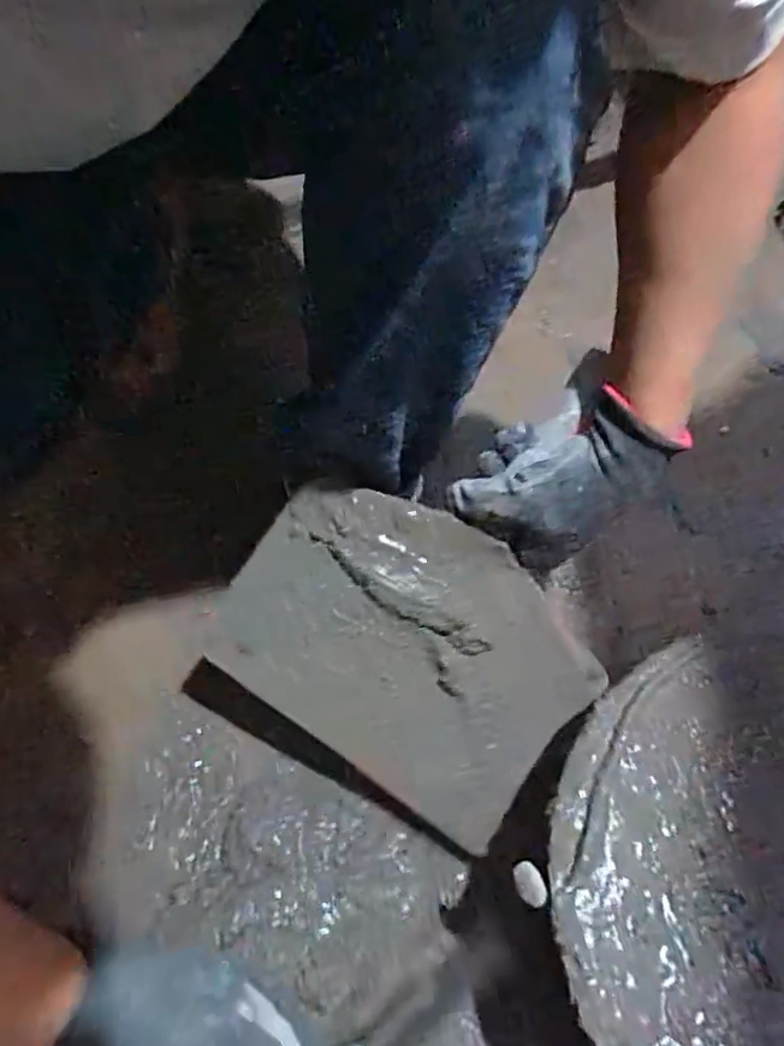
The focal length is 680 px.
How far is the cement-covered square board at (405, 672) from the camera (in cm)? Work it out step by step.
Opposite edges: (259, 540), (545, 751)
Actual span ~ 24.1 cm
Apparent span = sqrt((545 - 259)**2 + (751 - 540)**2) = 355 px
Depth = focal length * actual span / apparent span = 680 * 24.1 / 355 = 46.2 cm
